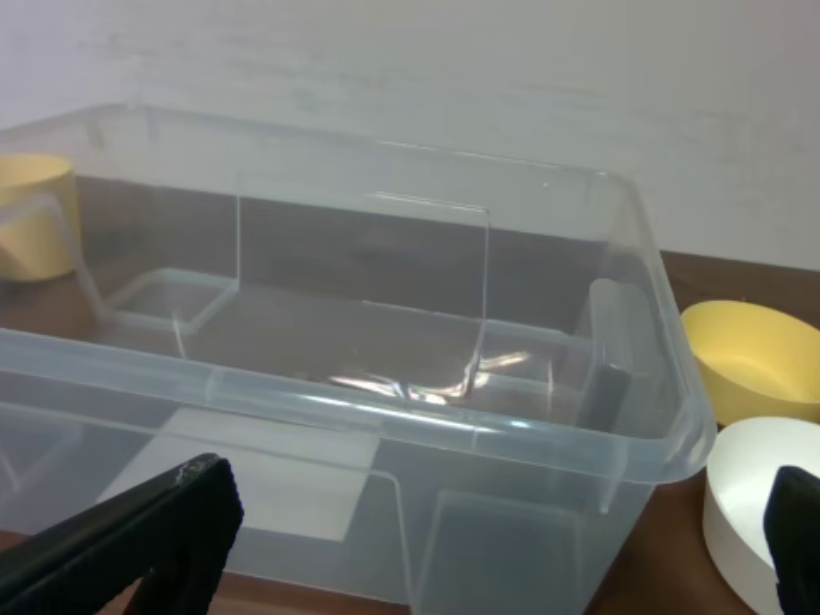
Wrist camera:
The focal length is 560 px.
> how far the container located at (359, 313) from gripper fingers
Roughly is fine.
~35 centimeters
